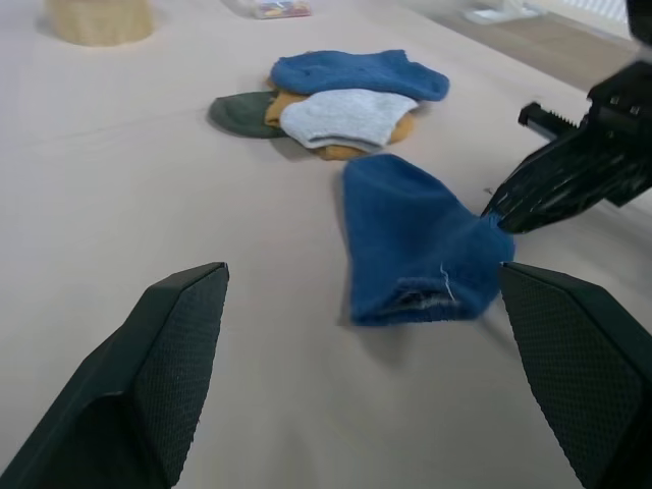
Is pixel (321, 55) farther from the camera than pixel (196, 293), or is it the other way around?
pixel (321, 55)
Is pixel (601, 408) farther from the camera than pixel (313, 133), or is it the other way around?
pixel (313, 133)
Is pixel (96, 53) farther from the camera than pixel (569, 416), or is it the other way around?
pixel (96, 53)
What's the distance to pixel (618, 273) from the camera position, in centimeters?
24.9
